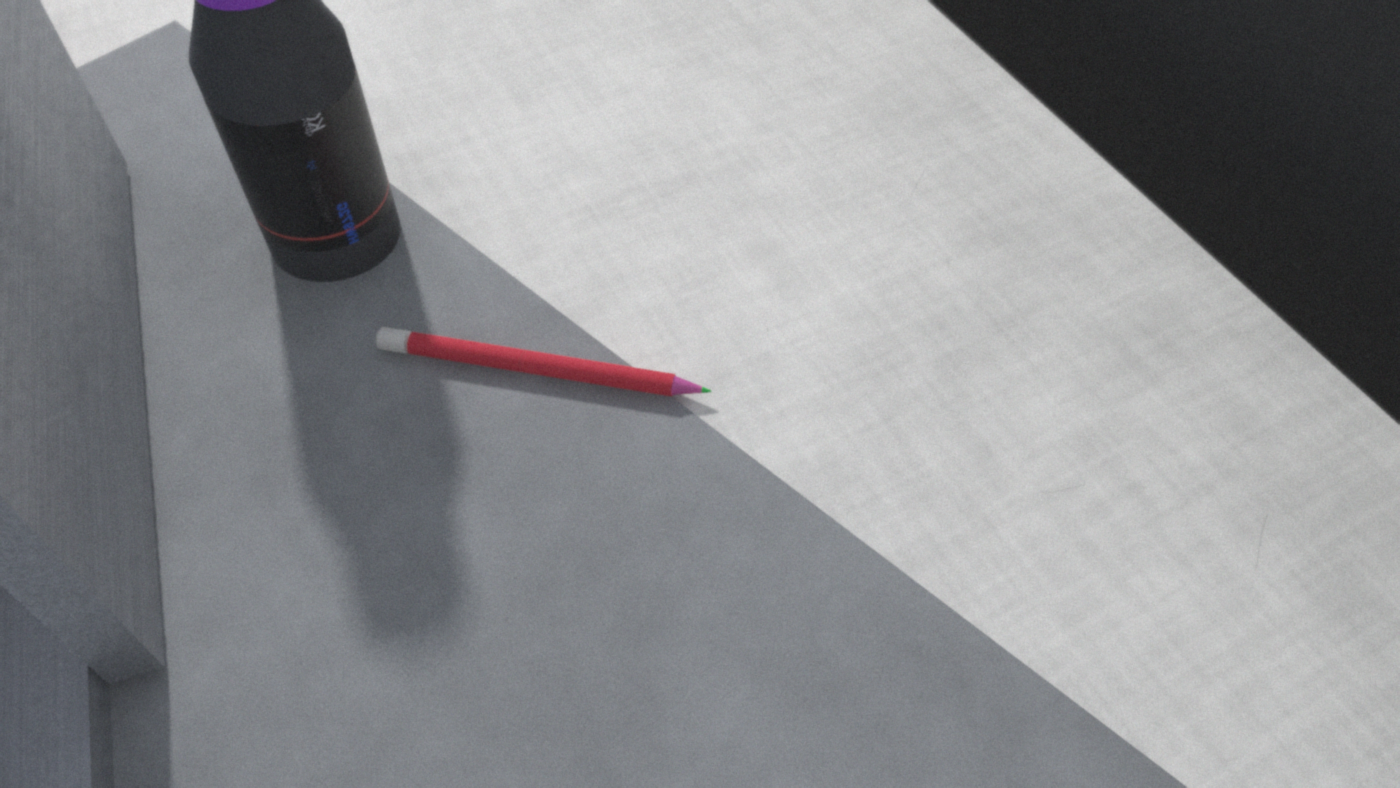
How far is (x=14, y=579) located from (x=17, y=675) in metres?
0.052

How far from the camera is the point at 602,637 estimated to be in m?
0.302

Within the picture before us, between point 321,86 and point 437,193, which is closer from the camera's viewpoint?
point 321,86

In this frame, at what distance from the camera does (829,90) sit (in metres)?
0.445

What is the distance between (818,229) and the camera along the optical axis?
0.398m

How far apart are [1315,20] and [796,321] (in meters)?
0.222

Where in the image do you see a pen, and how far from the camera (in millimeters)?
(535, 362), 350 millimeters

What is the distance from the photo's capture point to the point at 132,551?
29.3cm

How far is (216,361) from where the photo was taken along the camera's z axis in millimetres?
358

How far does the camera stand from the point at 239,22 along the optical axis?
0.305 metres

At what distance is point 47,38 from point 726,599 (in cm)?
27.9

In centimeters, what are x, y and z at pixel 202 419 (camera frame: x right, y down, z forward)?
(-15.6, 0.8, 34.4)

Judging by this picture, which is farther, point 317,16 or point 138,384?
point 138,384

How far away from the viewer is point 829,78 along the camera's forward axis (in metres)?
0.450

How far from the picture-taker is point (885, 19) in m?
0.475

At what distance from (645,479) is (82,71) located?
30.5 centimetres

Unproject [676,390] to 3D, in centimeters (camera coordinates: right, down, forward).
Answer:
(-0.7, -0.1, 34.7)

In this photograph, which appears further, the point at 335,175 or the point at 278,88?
the point at 335,175
